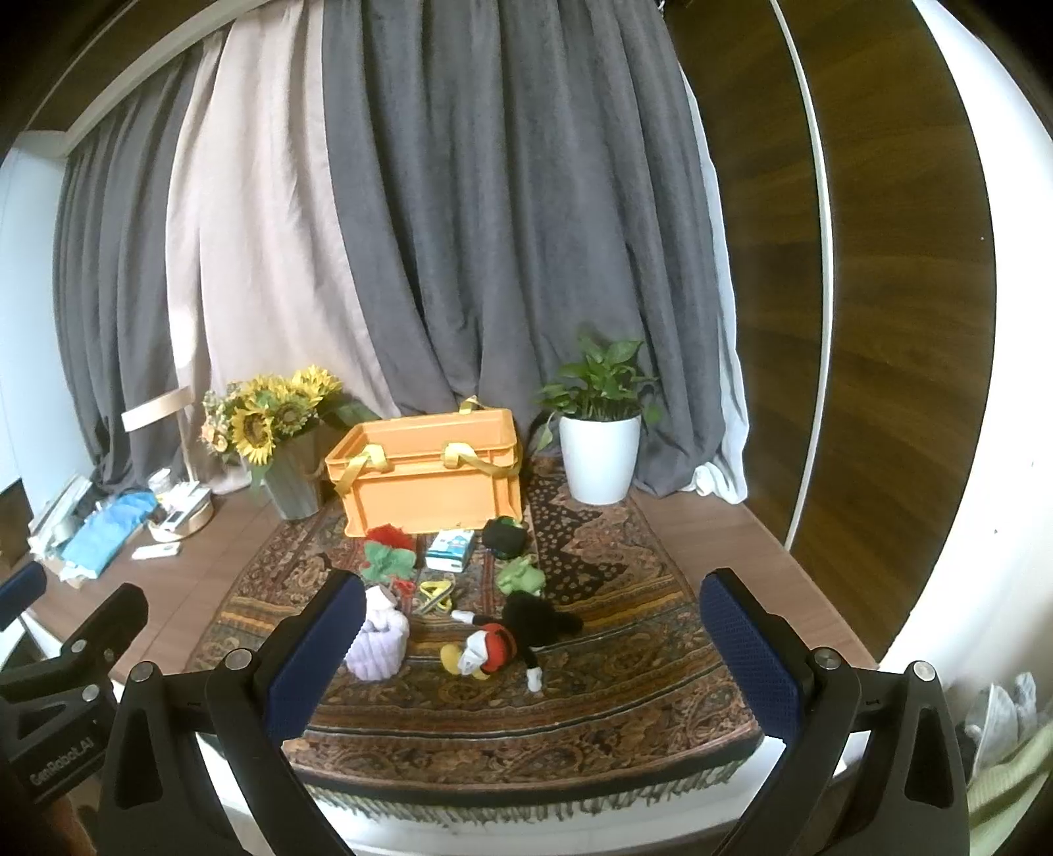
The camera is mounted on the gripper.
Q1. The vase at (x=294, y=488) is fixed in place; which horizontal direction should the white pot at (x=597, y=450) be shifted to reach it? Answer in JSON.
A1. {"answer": "left"}

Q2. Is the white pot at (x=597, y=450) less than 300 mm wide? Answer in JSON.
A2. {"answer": true}

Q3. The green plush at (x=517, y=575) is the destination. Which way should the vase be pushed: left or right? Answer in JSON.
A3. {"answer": "right"}

